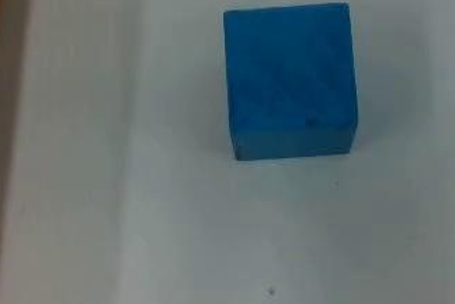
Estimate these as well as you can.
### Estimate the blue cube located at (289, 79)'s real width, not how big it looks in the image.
about 1.9 inches

